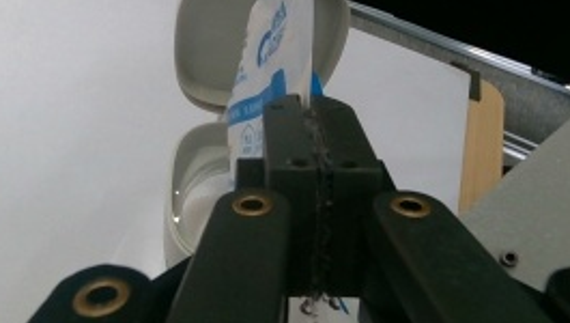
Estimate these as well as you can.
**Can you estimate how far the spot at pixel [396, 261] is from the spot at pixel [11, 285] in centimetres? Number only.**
26.1

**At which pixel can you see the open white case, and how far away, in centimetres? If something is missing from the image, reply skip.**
[207, 50], 20.7cm

